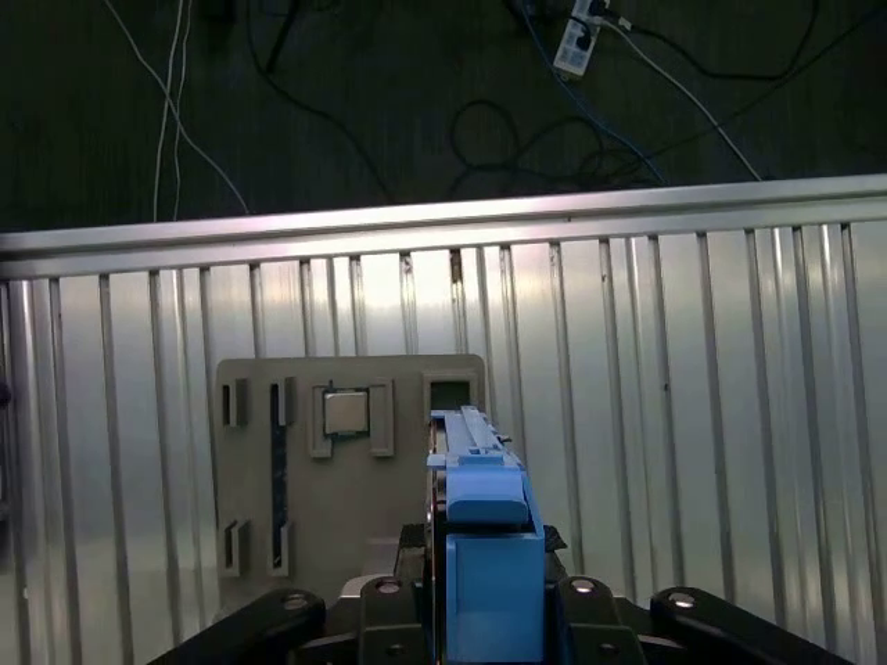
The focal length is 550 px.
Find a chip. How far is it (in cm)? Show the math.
Location: (348, 410)
Edges: (346, 391), (346, 434)
Size in the image = 434 - 391 = 43 px
Actual size ~ 3.2 cm
Distance = focal length * actual size / size in the image = 550 * 3.2 / 43 = 40.9 cm
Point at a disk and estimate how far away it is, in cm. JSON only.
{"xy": [484, 556], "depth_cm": 11.5}
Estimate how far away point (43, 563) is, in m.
0.428
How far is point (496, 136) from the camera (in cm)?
129.1
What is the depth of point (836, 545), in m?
0.439
